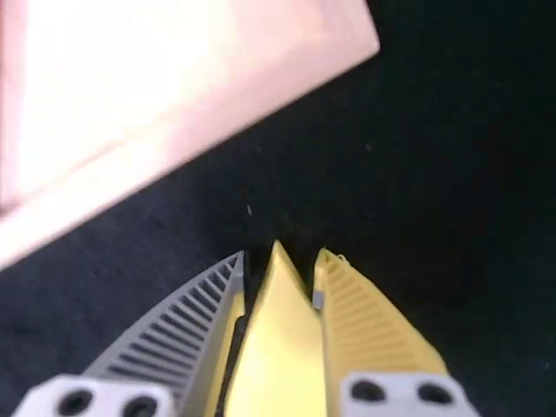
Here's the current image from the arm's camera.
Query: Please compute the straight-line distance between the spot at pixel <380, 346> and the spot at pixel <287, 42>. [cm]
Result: It's about 7.3 centimetres.
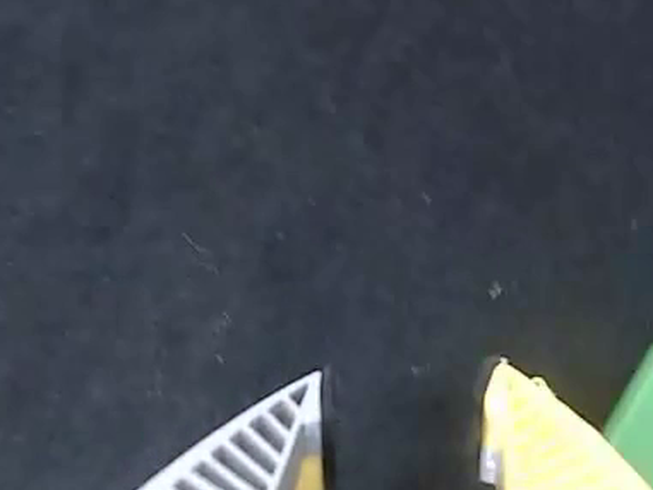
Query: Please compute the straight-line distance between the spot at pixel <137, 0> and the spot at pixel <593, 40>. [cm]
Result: It's about 11.5 centimetres.
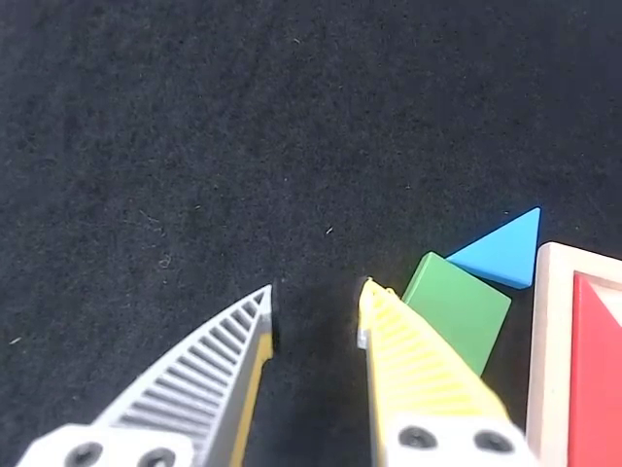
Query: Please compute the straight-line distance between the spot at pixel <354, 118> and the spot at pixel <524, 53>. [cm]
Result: It's about 9.4 centimetres.
